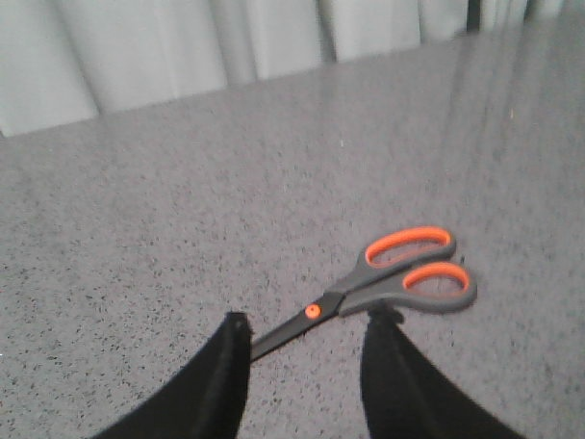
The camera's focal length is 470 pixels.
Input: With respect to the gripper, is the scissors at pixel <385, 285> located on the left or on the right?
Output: Right
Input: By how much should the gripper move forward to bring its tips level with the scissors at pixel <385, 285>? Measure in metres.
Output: 0.188 m
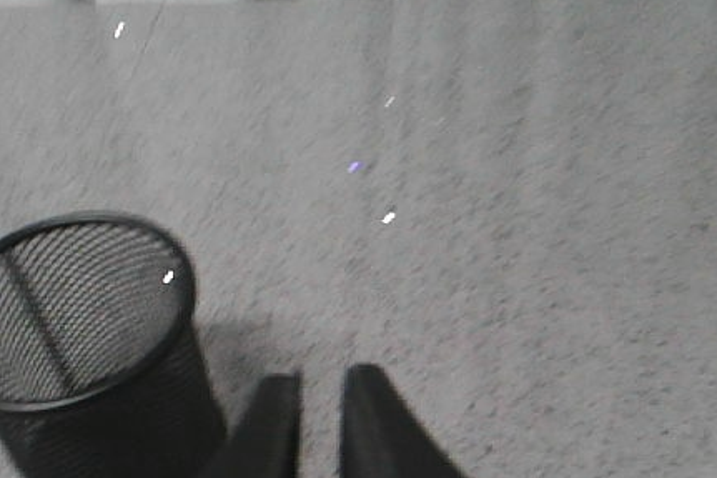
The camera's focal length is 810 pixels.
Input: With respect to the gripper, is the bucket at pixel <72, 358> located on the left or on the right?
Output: Left
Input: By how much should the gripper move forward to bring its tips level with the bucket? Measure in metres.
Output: 0.207 m
